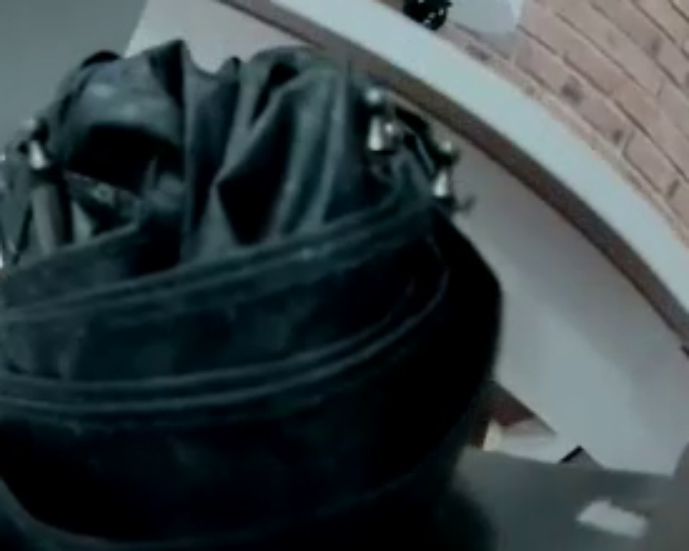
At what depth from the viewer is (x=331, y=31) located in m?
0.109

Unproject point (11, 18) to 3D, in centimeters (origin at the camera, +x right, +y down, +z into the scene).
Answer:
(-28.7, -24.6, 20.7)

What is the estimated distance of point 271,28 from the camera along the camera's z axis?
0.148 metres

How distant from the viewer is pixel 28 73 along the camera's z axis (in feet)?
0.886

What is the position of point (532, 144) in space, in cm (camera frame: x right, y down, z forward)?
(5.9, -3.8, 11.7)

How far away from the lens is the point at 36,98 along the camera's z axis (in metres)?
0.303

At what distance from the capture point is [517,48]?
24.03 inches

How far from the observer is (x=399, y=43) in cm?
10.8

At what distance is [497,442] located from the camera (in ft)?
0.794

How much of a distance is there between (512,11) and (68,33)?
590 mm

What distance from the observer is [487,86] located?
112 millimetres

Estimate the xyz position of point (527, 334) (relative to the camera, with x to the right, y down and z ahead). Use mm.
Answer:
(87, 28, 188)

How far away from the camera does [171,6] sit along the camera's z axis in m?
0.144
